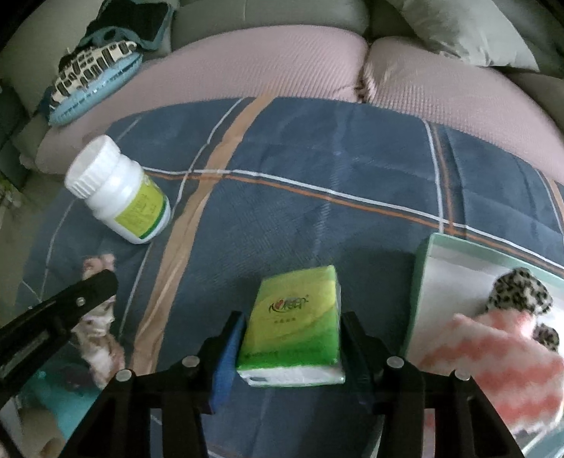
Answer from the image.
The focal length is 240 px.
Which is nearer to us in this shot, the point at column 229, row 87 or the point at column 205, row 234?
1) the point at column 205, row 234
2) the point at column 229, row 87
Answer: 1
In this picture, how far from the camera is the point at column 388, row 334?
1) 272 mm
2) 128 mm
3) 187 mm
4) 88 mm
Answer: 2
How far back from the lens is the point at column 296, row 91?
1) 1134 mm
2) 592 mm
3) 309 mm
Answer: 3
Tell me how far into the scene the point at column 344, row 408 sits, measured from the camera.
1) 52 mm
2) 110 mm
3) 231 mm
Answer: 2
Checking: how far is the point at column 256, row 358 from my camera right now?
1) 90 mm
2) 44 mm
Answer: 1
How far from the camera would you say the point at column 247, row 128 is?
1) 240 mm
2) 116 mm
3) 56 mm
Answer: 1
